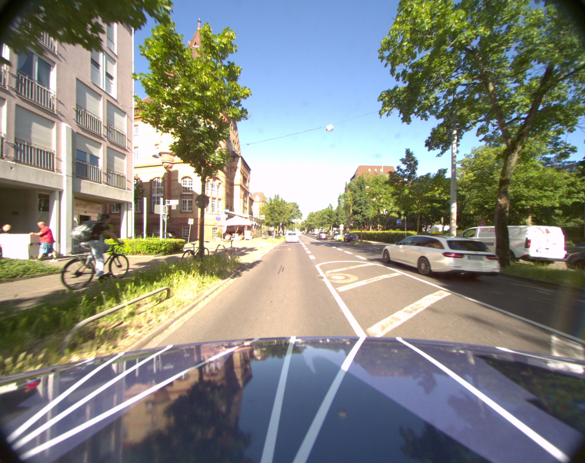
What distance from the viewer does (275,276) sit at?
7.60 m

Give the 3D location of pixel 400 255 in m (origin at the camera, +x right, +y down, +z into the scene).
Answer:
(4.61, 0.93, 8.83)

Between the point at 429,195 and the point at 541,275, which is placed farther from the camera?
the point at 429,195

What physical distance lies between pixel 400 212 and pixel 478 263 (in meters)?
50.7

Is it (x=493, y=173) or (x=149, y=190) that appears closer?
(x=493, y=173)

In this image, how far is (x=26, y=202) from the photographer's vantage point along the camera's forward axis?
1013 cm

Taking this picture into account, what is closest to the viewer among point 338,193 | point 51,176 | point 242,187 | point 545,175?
point 51,176

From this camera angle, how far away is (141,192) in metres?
28.1

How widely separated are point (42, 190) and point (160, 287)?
10266 mm

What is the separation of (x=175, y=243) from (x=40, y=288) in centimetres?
688

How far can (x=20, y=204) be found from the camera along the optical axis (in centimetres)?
1013

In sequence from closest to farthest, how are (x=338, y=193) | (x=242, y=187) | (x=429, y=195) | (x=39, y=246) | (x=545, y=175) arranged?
1. (x=39, y=246)
2. (x=429, y=195)
3. (x=545, y=175)
4. (x=242, y=187)
5. (x=338, y=193)

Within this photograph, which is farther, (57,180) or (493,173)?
(493,173)

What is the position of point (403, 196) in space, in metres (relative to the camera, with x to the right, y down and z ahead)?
(8.37, -2.83, 15.64)

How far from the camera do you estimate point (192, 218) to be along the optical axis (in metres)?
28.3

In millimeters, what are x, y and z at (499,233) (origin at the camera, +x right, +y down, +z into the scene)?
(8723, 6, 8717)

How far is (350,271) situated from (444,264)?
123 inches

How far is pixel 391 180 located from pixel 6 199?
22.8m

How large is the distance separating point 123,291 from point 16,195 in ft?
40.1

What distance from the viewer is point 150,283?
15.5ft

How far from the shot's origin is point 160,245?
1090 centimetres

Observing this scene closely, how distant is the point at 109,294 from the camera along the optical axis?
155 inches

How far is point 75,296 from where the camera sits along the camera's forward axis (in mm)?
4649
